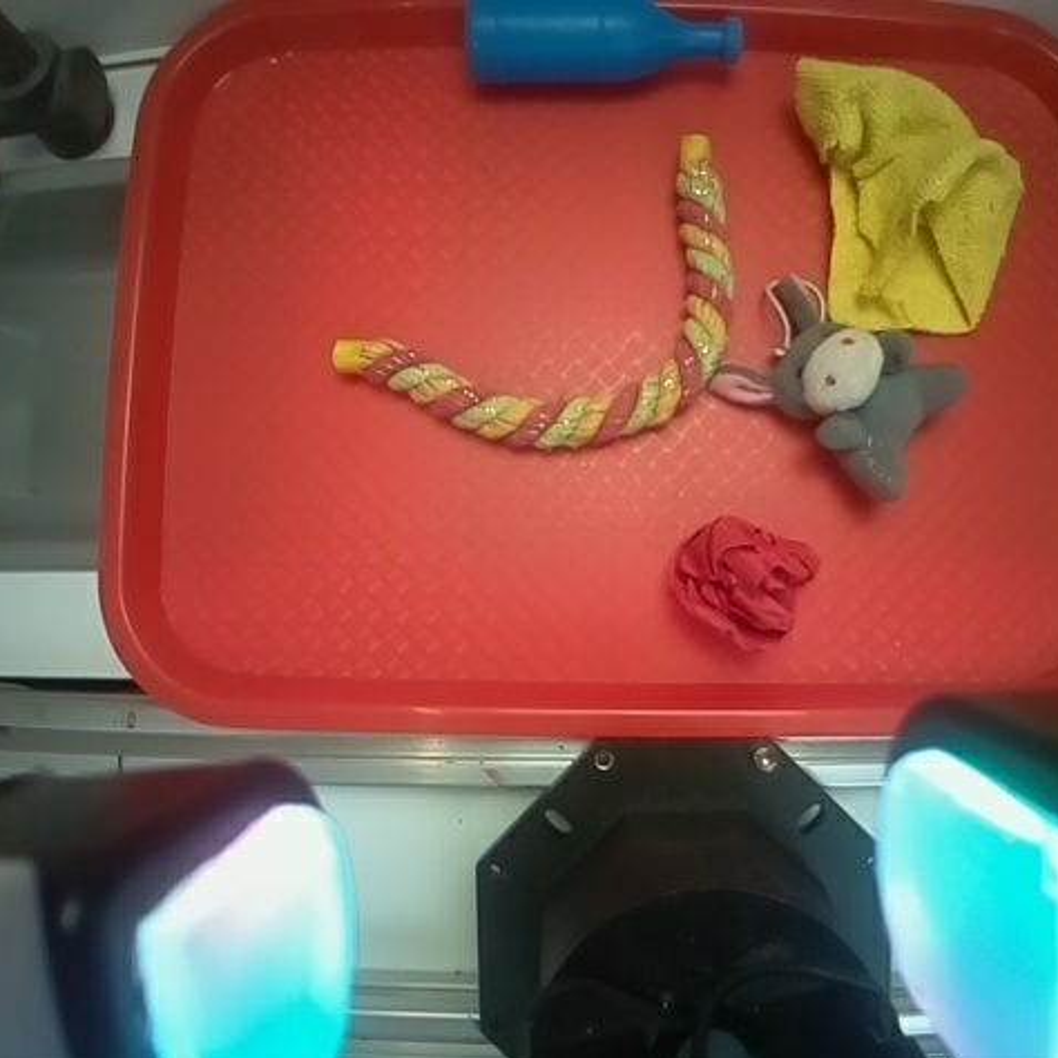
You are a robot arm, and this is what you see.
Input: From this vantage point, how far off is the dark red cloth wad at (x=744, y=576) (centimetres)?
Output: 24.7 centimetres
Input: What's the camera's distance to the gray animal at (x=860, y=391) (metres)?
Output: 0.255 metres
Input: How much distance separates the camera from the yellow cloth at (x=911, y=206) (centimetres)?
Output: 25.7 centimetres
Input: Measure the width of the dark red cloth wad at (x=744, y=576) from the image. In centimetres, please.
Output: 4.5 centimetres
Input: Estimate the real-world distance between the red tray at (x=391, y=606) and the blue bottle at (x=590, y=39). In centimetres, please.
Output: 23.2 centimetres
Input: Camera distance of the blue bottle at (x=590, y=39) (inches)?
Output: 10.8 inches
